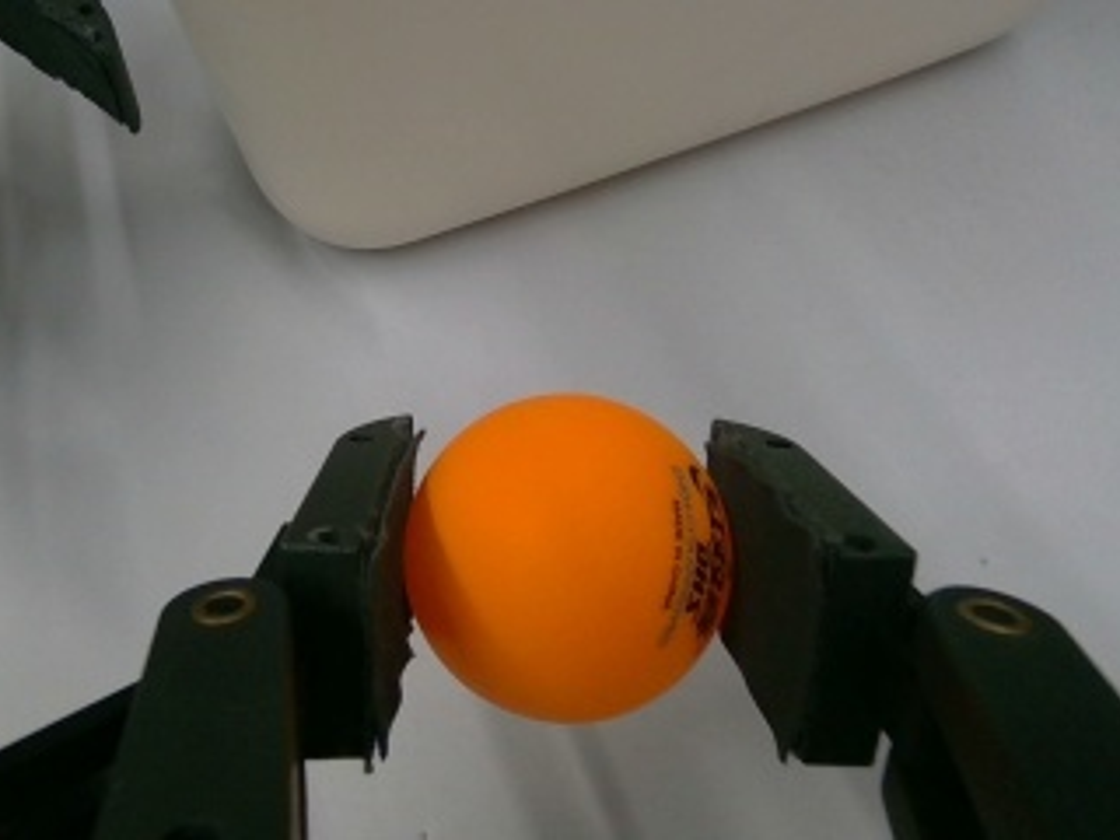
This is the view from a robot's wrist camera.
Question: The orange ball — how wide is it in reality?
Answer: Maybe 3.2 centimeters.

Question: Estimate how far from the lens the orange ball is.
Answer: The depth is 6.9 centimeters.

